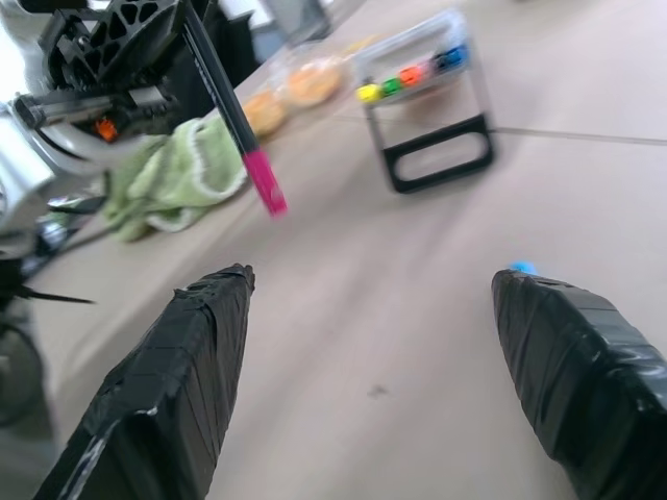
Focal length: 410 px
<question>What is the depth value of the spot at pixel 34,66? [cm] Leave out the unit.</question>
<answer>19.4</answer>
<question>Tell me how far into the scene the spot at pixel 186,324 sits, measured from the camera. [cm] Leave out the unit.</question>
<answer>6.8</answer>
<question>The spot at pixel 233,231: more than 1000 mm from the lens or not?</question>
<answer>No.</answer>
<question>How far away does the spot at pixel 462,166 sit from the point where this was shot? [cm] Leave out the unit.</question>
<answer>28.4</answer>
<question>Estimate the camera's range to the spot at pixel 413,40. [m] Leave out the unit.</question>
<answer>0.282</answer>
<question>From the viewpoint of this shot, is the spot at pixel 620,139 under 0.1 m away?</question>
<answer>No.</answer>
